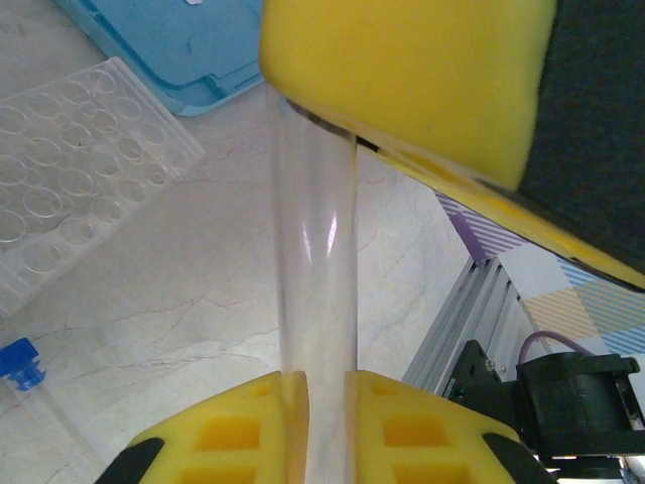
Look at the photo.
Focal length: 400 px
On which side of the blue lid @ (x=191, y=49), left or right as the camera sees it, should a brace go so it doesn't tip when the gripper pushes it sideways? left
A caption banner slides in from one edge of the photo. From which edge, bottom or top, must it come to cover the tube @ (x=314, y=153) before the blue lid @ (x=191, y=49)? bottom
If the tube @ (x=314, y=153) and the blue lid @ (x=191, y=49) are sorted by x with reverse=True, which ends up last, the tube @ (x=314, y=153) or the blue lid @ (x=191, y=49)? the blue lid
Once the picture is rotated 180 degrees, which would have the smaller top-origin y pixel value, the blue lid @ (x=191, y=49) or the blue cap @ (x=18, y=355)? the blue cap
Advising a photographer using on-camera flash on two matching objects: which risks being underexposed, the tube @ (x=314, y=153) or the blue cap @ (x=18, y=355)? the blue cap
If the tube @ (x=314, y=153) and the blue cap @ (x=18, y=355) swapped places, would the tube @ (x=314, y=153) end up closer to the camera than it is now? no
